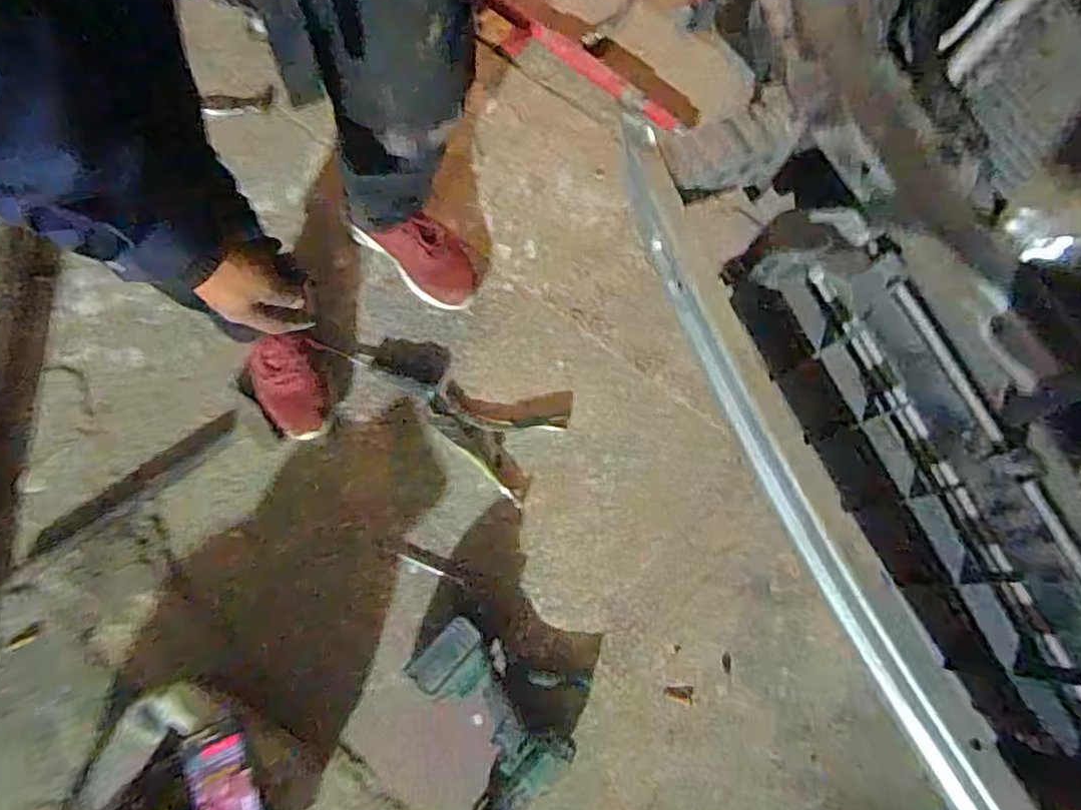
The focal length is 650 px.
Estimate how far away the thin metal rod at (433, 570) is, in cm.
93.8
